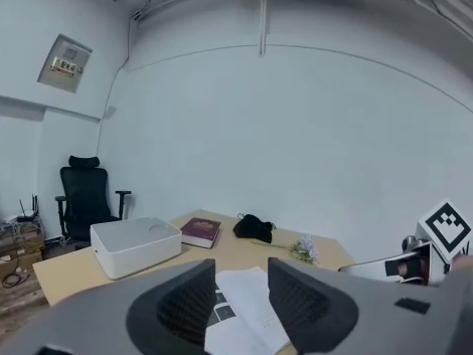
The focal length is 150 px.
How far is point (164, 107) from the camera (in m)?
1.20
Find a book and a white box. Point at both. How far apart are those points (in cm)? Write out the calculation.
Book: at (198, 231), depth ~ 63.0 cm
White box: at (127, 247), depth ~ 33.0 cm
Difference in the image plane ~ 12.4 cm
Depth difference = 63.0 - 33.0 = 30.0 cm
Straight-line distance = sqrt(difference in the image plane**2 + depth difference**2) = sqrt(12.4**2 + 30.0**2) = 32.5 cm
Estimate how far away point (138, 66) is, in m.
1.30
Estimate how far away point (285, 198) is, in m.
0.98
